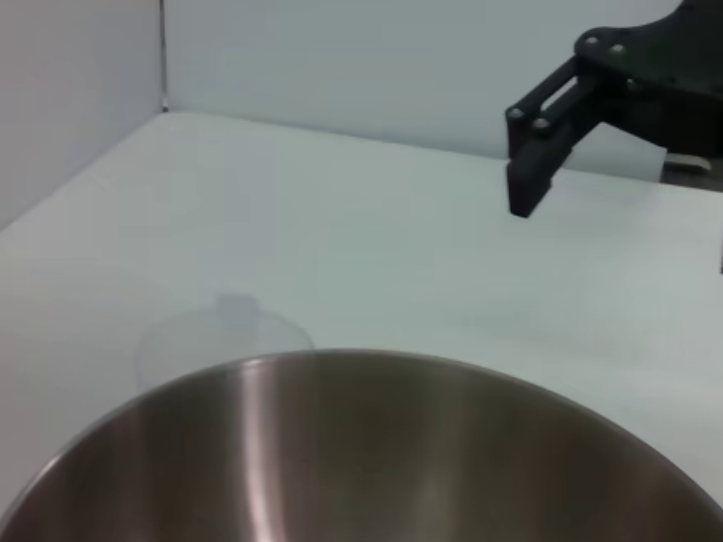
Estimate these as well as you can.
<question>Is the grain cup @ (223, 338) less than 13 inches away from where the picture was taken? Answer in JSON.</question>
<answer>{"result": false}</answer>
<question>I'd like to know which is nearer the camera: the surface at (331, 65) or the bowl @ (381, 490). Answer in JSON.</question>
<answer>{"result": "bowl @ (381, 490)"}</answer>
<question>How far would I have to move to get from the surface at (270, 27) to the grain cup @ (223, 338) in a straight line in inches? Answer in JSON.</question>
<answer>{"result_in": 12.8}</answer>
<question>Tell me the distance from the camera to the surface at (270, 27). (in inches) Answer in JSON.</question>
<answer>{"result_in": 30.1}</answer>
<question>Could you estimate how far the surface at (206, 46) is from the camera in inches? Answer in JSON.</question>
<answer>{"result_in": 30.9}</answer>
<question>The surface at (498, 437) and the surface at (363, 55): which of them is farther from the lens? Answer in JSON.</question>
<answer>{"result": "surface at (363, 55)"}</answer>
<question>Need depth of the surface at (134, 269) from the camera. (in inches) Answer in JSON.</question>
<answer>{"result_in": 23.1}</answer>
